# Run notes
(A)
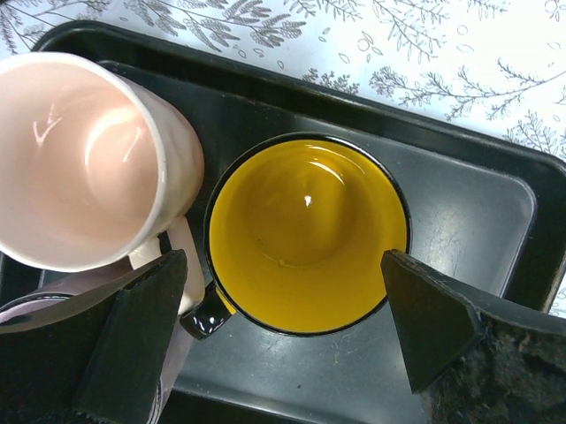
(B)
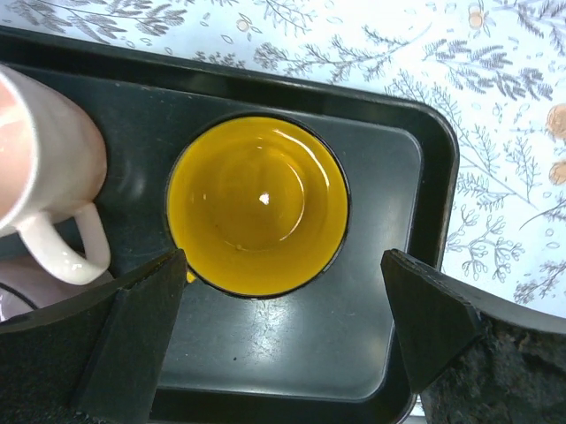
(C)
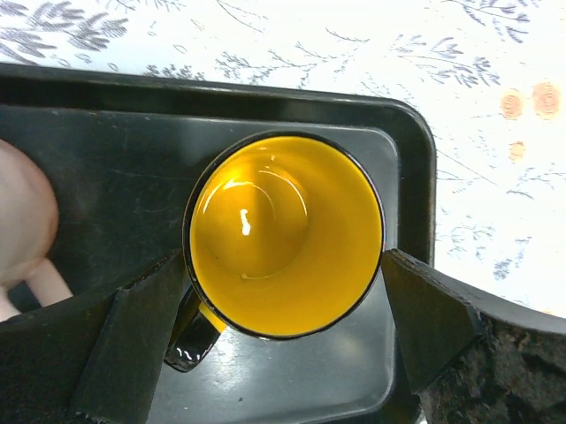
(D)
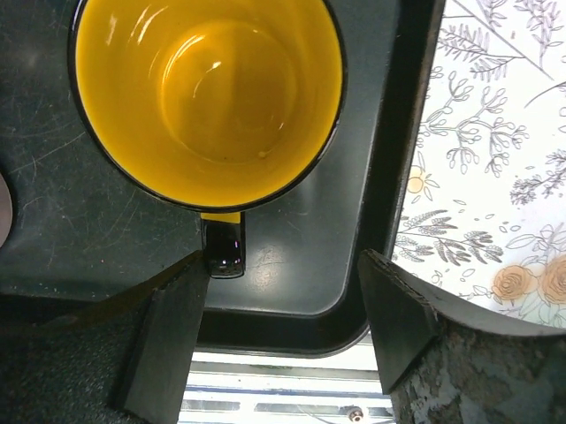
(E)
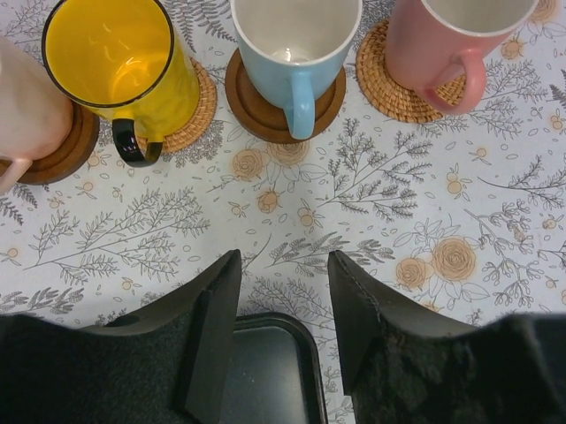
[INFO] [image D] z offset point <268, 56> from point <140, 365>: 8.3 cm
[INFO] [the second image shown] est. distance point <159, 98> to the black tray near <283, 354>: 20.2 cm
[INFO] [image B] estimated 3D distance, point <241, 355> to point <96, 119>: 19.4 cm
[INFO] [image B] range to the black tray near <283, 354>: 25.8 cm
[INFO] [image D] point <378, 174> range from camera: 20.3 cm
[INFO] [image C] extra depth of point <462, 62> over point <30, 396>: 20.4 cm
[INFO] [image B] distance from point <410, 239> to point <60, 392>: 23.5 cm
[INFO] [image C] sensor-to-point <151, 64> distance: 20.3 cm
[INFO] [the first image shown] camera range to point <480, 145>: 20.1 cm
